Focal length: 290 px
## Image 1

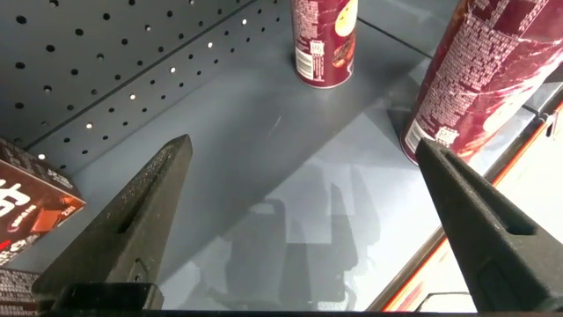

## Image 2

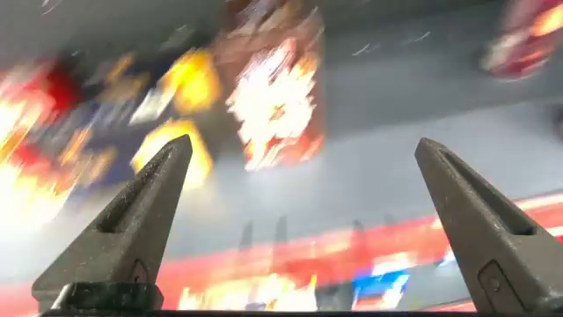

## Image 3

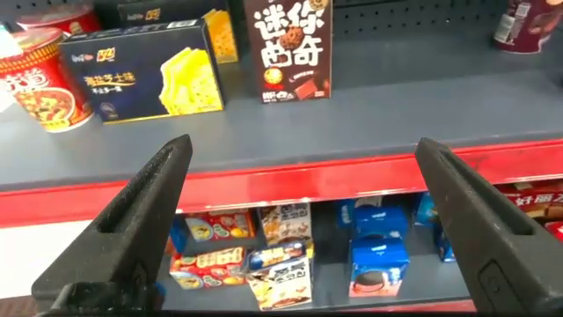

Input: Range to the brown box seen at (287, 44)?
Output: 31.3 centimetres.
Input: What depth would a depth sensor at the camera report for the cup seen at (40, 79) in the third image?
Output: 31.8 centimetres.
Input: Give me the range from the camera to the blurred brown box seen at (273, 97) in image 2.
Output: 27.1 centimetres.
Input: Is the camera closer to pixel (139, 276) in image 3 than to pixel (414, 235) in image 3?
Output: Yes.
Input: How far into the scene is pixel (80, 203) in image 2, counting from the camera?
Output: 33.9 centimetres.
